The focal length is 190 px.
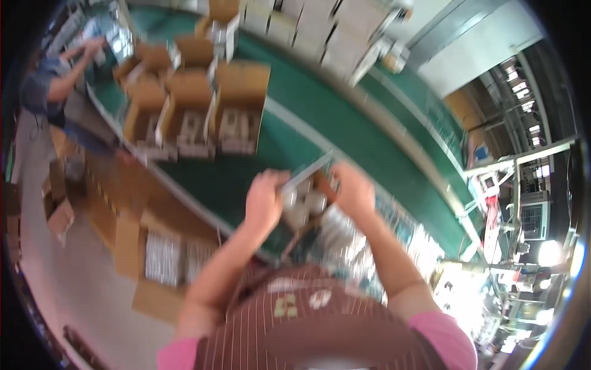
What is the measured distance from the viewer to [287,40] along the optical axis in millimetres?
572

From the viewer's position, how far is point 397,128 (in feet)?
2.117

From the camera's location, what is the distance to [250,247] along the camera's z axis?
1.103 ft

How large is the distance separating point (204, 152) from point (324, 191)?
0.345 metres

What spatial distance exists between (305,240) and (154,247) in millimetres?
855

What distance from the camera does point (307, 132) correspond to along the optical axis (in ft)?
2.088

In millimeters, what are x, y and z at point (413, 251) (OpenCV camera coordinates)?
(514, 270, 662)

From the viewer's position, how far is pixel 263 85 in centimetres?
36.7

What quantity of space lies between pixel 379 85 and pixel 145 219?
4.629ft

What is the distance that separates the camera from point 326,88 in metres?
0.635

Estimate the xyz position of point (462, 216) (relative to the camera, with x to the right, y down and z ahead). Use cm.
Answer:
(92.1, 15.2, 71.6)

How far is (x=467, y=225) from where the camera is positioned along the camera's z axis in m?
0.714

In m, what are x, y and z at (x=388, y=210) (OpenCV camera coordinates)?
(0.352, 0.083, 0.642)

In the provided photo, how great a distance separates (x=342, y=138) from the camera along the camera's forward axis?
2.240 feet

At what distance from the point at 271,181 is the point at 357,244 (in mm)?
299

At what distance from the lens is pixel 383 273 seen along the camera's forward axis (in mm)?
331

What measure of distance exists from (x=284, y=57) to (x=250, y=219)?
62.5 centimetres

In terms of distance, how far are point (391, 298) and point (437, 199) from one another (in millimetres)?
675
